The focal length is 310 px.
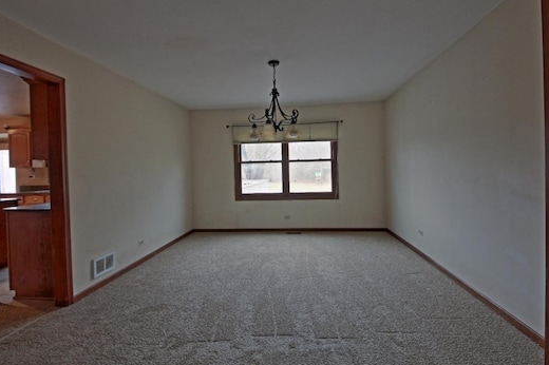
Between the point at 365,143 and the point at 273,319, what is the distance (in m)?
3.95

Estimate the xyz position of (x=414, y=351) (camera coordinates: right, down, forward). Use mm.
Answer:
(947, 1140, 2132)

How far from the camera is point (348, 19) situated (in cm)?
238

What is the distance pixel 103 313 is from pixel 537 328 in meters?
3.40

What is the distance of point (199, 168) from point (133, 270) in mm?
2555

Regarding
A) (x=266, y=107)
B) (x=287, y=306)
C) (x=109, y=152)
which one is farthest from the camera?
(x=266, y=107)

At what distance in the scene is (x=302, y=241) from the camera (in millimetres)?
5184

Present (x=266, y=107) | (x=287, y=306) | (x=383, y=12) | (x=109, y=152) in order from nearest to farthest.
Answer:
1. (x=383, y=12)
2. (x=287, y=306)
3. (x=109, y=152)
4. (x=266, y=107)

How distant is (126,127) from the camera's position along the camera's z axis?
393cm

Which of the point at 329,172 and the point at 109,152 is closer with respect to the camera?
the point at 109,152

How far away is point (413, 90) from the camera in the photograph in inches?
162

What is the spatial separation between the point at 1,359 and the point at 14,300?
1.23 m

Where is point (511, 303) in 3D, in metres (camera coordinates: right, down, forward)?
(1.84, 0.93, 2.41)

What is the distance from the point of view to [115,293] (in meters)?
3.26

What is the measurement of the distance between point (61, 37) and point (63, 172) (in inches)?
47.8

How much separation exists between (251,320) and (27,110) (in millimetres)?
5665

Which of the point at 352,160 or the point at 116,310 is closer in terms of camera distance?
the point at 116,310

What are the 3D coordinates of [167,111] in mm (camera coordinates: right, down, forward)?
(-1774, -1191, 5079)

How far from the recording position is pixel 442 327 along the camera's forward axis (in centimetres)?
241

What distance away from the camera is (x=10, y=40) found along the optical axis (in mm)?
2392

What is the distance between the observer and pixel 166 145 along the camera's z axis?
504 centimetres

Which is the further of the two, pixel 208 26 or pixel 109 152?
pixel 109 152

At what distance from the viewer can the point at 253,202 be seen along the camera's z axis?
19.8 feet
